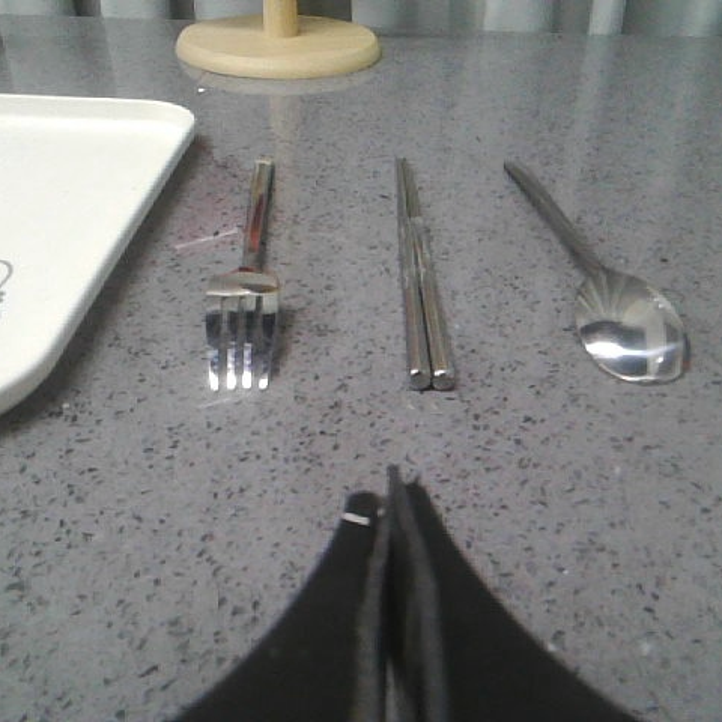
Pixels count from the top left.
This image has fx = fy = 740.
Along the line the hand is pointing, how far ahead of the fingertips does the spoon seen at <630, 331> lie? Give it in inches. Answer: The spoon seen at <630, 331> is 5.6 in ahead.
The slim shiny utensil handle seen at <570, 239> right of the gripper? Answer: Yes.
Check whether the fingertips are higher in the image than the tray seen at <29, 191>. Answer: No.
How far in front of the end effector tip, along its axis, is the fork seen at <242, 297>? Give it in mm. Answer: That'd be 124 mm.
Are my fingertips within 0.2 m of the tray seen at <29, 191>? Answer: No.
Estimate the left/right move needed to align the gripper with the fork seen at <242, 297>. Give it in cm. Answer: Roughly 4.6 cm left for the fork seen at <242, 297>.
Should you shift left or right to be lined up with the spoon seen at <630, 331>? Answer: Right, as far as I can tell.
